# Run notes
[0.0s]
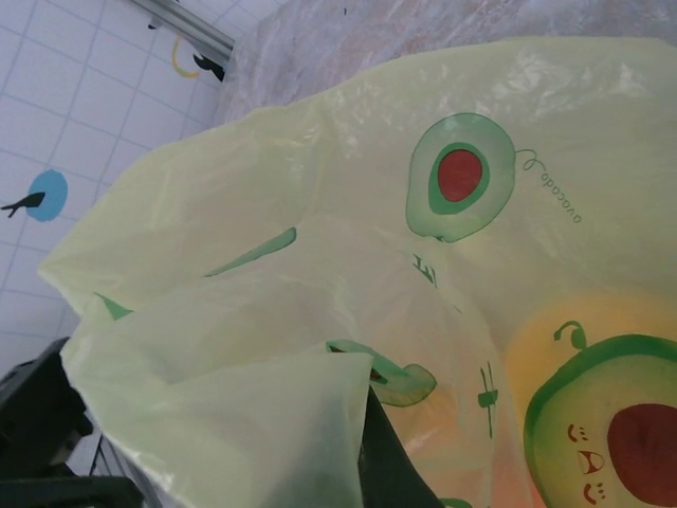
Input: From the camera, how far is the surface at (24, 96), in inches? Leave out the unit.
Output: 24.6
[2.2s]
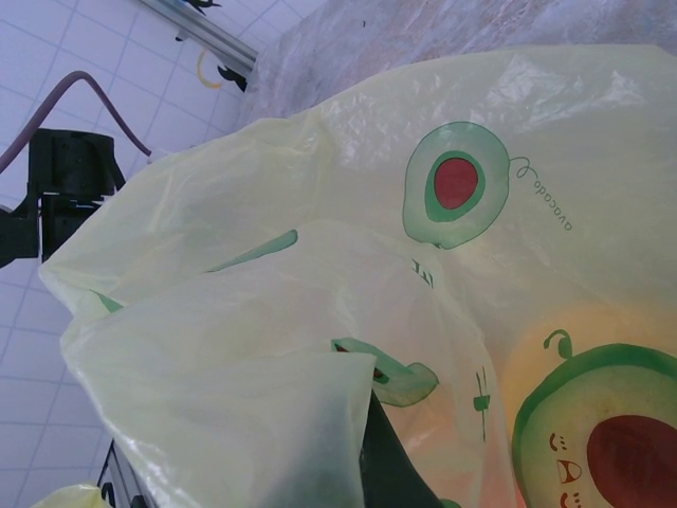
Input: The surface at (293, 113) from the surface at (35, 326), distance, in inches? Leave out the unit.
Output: 21.1
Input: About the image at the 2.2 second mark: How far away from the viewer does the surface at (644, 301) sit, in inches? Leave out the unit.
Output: 7.0
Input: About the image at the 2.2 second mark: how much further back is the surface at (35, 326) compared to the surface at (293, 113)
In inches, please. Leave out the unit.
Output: 3.9
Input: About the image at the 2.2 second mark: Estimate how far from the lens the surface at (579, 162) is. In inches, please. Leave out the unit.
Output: 8.0
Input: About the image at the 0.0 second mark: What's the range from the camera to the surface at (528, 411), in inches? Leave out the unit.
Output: 7.8
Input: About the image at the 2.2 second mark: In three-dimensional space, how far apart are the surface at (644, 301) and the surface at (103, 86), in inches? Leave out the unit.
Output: 31.5
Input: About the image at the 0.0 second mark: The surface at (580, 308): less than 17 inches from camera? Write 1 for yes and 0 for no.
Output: 1
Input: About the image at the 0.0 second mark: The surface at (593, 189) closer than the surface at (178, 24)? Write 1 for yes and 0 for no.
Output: 1
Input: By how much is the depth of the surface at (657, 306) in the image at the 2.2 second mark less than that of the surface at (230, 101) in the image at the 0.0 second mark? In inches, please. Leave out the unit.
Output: 20.4
